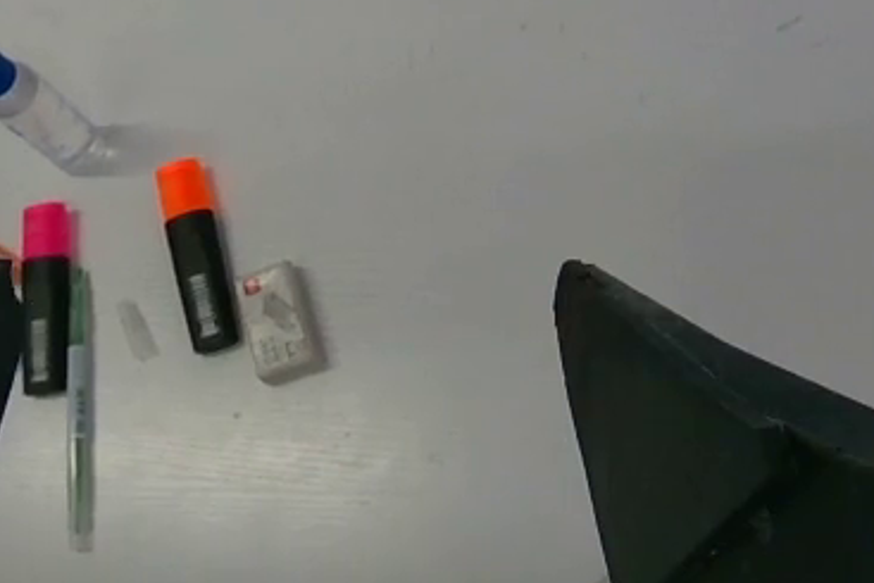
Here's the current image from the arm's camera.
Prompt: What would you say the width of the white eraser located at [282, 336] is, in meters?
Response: About 0.033 meters, judging by the image.

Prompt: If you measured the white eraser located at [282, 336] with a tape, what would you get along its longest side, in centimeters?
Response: Probably 5.5 centimeters.

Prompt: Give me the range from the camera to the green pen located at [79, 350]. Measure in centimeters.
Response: It's about 49.1 centimeters away.

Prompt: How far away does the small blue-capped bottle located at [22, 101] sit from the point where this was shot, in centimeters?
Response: That's 46.9 centimeters.

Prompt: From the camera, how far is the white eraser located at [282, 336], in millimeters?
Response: Roughly 452 millimeters.

